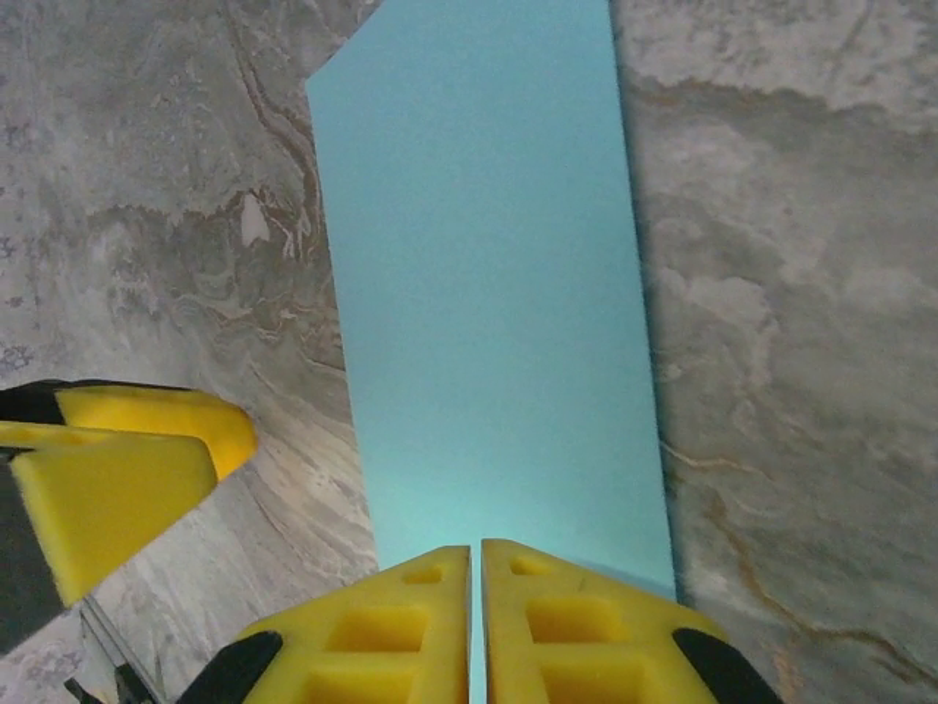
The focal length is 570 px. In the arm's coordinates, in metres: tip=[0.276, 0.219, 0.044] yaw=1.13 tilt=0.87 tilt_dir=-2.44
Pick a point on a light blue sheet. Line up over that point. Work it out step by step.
Light blue sheet: at (466, 116)
Where the gripper would land: (583, 518)
Gap right in the image ≈ -0.028 m
Gap up in the image ≈ 0.081 m
Image right, in the arm's axes = (cos(yaw), sin(yaw)) = (cos(1.13), sin(1.13)) = (0.427, 0.904)
Image up, in the arm's axes = (-sin(yaw), cos(yaw)) = (-0.904, 0.427)
Move = gap right × image right + gap up × image up = -0.028 × (0.427, 0.904) + 0.081 × (-0.904, 0.427) = (-0.085, 0.009) m
Target = tip + move = (0.276, 0.219) + (-0.085, 0.009) = (0.191, 0.228) m
Distance to move = √((-0.085)² + 0.009²) = 0.085 m
Lined up to begin with (within 0.02 m)? 0.085 ≥ 0.02, so no
